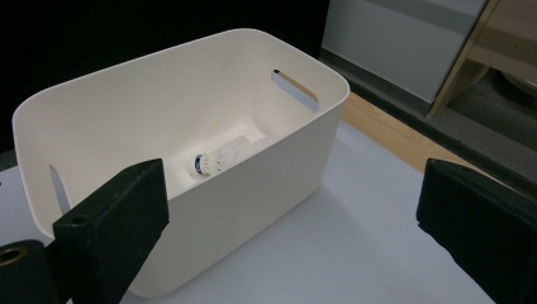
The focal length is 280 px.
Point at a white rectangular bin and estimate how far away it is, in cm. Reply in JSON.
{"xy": [165, 105], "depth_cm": 33.0}
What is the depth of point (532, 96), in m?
1.51
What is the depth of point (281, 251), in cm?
29.5
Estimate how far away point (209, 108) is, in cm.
37.3
